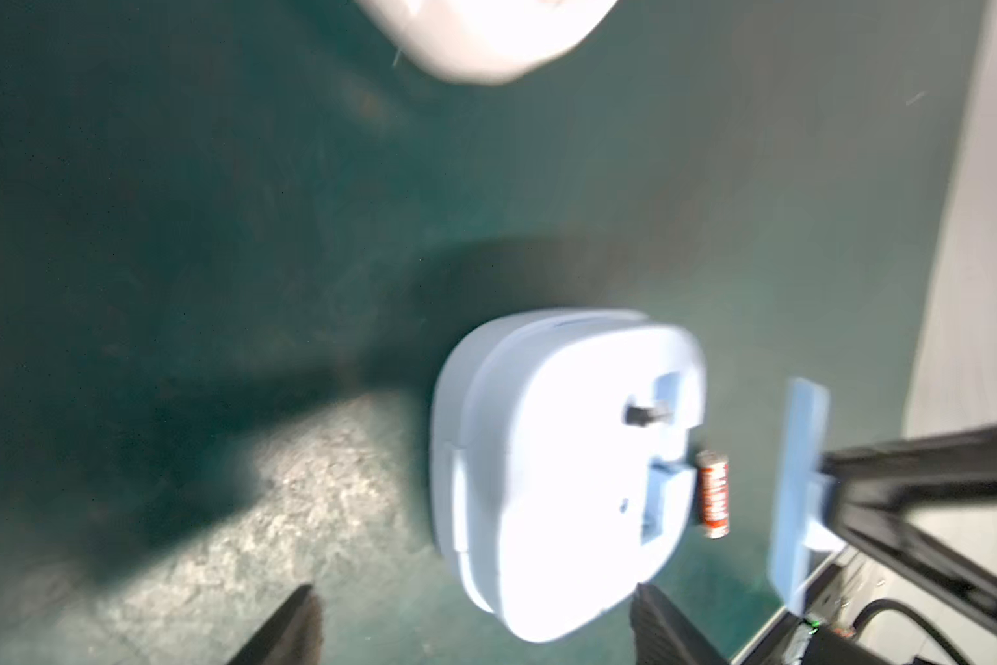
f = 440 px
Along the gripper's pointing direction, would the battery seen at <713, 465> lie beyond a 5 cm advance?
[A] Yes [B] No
A
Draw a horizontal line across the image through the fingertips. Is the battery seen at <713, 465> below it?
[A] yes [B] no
B
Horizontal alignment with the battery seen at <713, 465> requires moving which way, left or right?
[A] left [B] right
B
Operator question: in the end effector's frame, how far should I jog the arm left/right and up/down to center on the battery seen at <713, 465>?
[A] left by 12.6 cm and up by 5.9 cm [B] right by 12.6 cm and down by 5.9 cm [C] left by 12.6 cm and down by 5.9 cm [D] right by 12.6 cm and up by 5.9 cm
B
